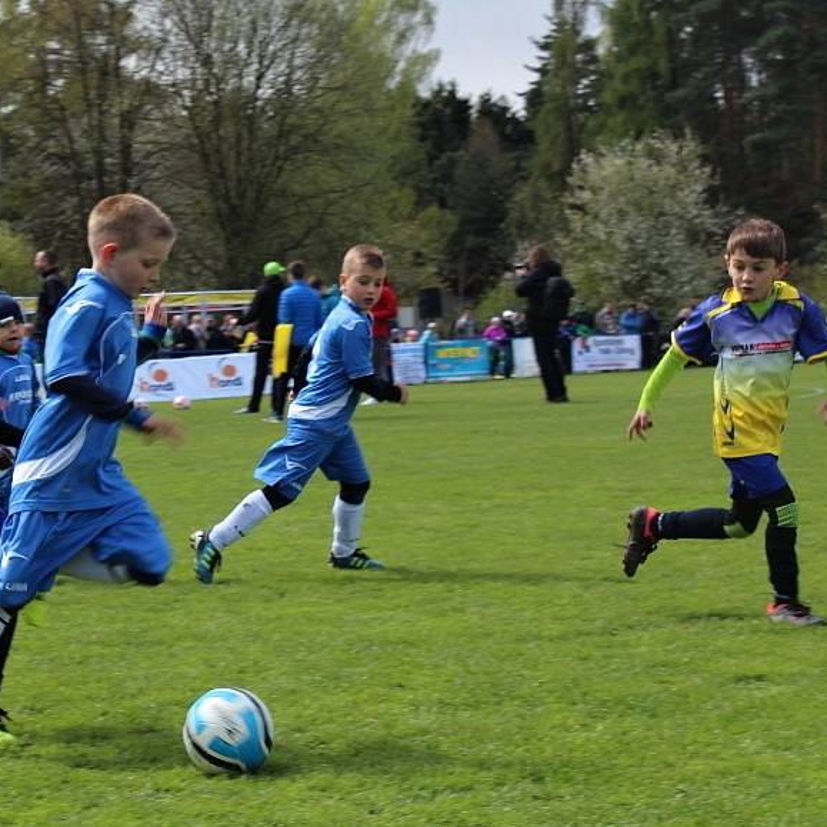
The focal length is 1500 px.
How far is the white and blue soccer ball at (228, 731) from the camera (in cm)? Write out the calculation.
Edge pixels: (182, 730), (274, 730)
Actual size ≈ 28.2 cm
Apparent size = 274 - 182 = 92 px
Depth = focal length * actual size / apparent size = 1500 * 28.2 / 92 = 459.8 cm
